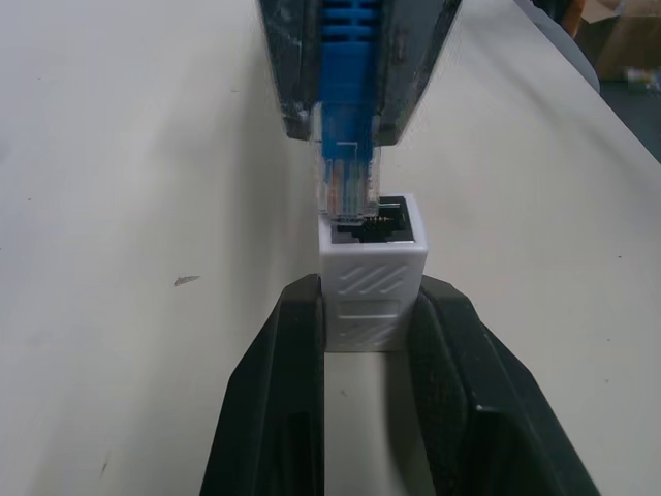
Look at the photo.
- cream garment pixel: not in this picture
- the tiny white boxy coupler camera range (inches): 3
